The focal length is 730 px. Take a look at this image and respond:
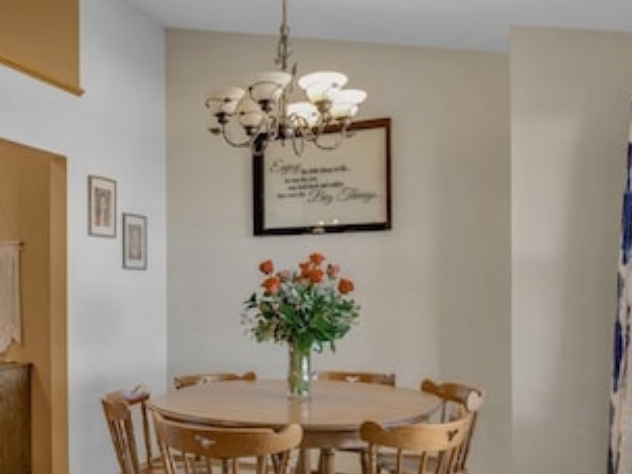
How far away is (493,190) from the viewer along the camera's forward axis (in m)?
4.78

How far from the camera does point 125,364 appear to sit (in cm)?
479

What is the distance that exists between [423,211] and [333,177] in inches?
24.9

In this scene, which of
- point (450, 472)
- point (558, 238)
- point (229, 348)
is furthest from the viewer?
point (229, 348)

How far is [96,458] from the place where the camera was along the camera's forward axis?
4.49 meters

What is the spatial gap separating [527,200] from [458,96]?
999 millimetres

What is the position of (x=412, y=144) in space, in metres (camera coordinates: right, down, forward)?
(0.59, -0.58, 4.92)

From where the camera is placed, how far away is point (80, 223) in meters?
4.36

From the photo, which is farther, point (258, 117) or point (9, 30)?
point (9, 30)

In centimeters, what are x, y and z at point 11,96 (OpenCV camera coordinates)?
(-165, -77, 383)

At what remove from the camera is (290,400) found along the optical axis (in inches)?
127

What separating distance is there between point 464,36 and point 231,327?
237 cm

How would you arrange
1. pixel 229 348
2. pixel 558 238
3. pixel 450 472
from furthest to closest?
pixel 229 348, pixel 558 238, pixel 450 472

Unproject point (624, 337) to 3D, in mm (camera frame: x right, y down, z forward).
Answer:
(1406, 483, 3683)

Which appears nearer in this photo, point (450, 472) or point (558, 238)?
point (450, 472)

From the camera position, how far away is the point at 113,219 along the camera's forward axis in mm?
4702

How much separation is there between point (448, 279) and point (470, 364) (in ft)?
1.80

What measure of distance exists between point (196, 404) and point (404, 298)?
2136mm

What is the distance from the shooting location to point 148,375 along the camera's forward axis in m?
5.07

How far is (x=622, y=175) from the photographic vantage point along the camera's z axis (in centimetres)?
407

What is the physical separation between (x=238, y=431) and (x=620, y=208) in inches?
101

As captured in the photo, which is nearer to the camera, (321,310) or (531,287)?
(321,310)

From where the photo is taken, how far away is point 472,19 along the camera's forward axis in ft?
13.9
